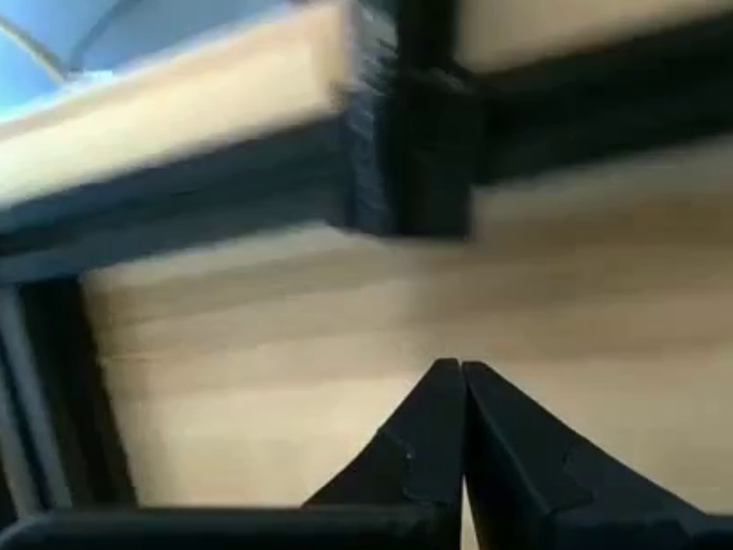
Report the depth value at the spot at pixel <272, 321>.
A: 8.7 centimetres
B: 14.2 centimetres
B: 14.2 centimetres
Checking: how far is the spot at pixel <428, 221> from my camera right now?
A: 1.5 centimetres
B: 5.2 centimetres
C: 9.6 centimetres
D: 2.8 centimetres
C: 9.6 centimetres
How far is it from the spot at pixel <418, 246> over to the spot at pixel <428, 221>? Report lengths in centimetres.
2.8 centimetres
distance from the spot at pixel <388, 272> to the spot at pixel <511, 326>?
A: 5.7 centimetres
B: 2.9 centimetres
B: 2.9 centimetres
